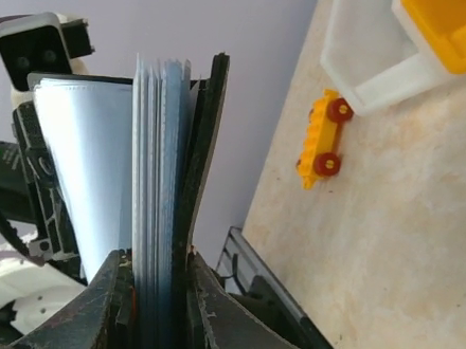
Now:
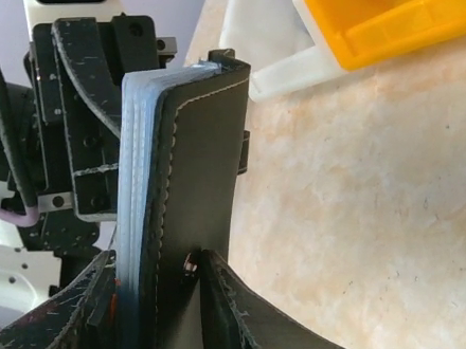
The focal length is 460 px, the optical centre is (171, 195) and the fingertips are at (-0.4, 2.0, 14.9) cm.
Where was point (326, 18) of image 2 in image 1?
[429, 23]
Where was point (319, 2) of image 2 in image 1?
[420, 8]
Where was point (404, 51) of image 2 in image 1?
out of view
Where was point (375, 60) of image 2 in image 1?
out of view
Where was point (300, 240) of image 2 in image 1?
[409, 253]
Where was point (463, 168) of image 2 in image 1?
out of view
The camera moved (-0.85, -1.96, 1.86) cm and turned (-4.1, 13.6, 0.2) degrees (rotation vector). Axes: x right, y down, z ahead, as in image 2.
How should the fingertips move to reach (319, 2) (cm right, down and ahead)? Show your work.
Same point in image 1: (420, 8)
Lens distortion: too large to triangulate
Depth ≈ 31.5 cm
Right of the camera ≈ 10.2 cm
Down from the camera ≈ -13.4 cm
From the fingertips = (right, down, depth) − fingertips = (10.2, -13.4, 31.5) − (-0.4, 2.0, 14.9) = (10.6, -15.4, 16.6) cm
Between the fingers? no
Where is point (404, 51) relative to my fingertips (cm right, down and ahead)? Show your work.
Same point in image 1: out of view, so can't triangulate
Depth ≈ 29.5 cm
Right of the camera ≈ 15.1 cm
Down from the camera ≈ -9.4 cm
From the fingertips = (right, down, depth) − fingertips = (15.1, -9.4, 29.5) − (-0.4, 2.0, 14.9) = (15.5, -11.4, 14.6) cm
Between the fingers? no
